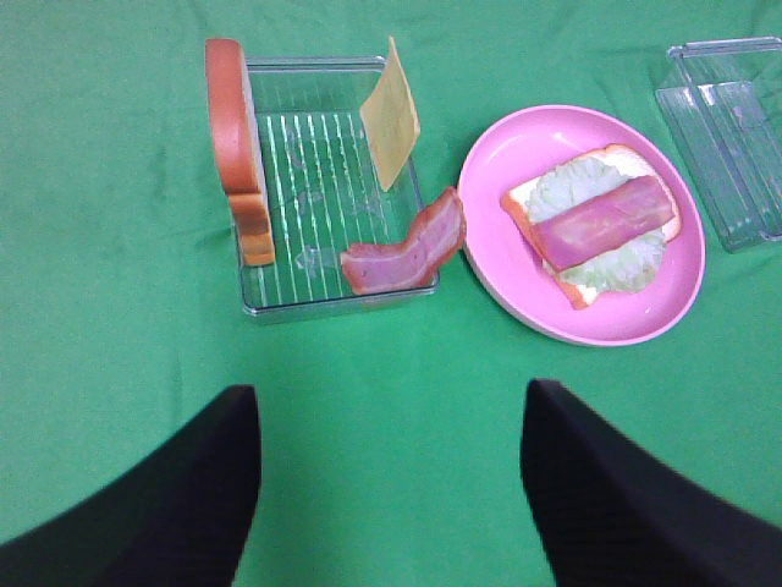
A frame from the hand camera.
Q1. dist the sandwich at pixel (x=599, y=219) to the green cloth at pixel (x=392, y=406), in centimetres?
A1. 22.1 centimetres.

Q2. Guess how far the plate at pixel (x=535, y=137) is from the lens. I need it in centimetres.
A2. 52.1 centimetres.

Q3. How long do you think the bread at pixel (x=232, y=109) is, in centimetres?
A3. 14.9 centimetres.

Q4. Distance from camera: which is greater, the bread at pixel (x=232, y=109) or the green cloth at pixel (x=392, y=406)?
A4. The green cloth.

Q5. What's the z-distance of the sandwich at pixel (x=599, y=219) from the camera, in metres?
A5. 0.481 metres.

